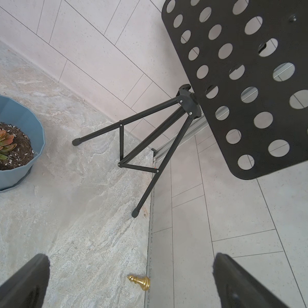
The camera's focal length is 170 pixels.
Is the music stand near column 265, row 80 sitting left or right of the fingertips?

right

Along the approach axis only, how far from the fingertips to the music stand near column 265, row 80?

~21.4 centimetres

